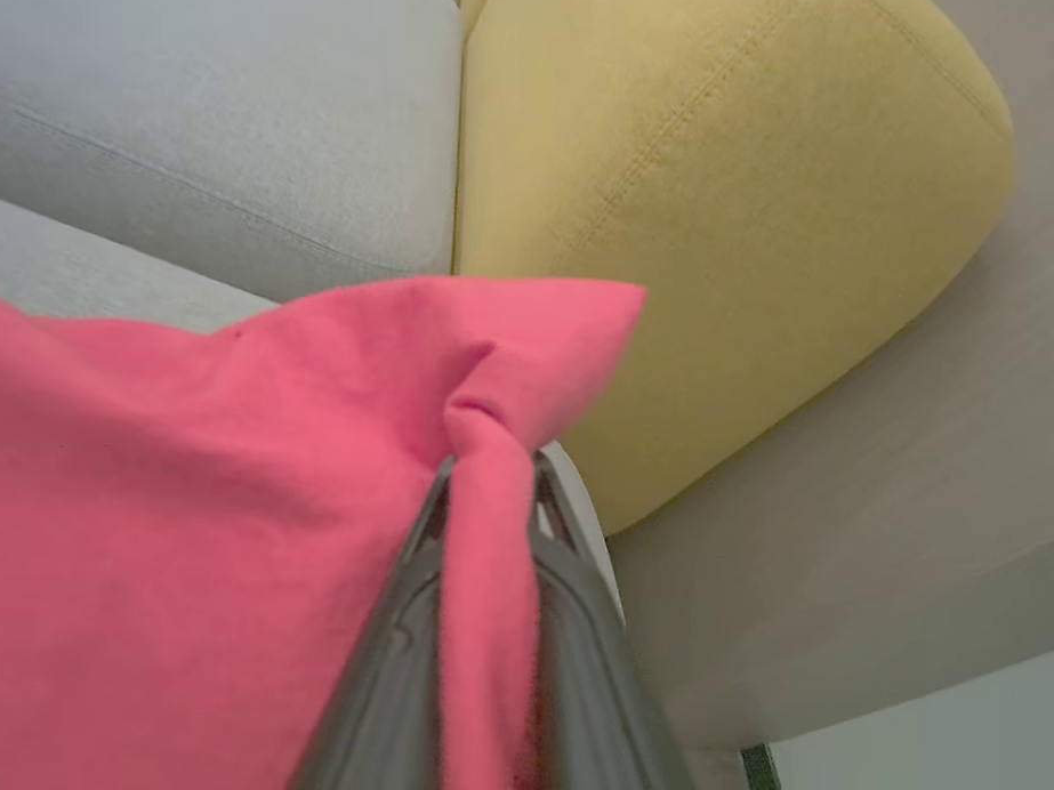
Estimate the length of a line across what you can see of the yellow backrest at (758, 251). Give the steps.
True span ≈ 42.6 cm
Opposite edges: (453, 251), (975, 251)
Span in pixels = 975 − 453 = 522 px
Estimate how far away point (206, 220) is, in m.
0.409
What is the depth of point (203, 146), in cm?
42.2
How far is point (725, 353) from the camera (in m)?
0.444
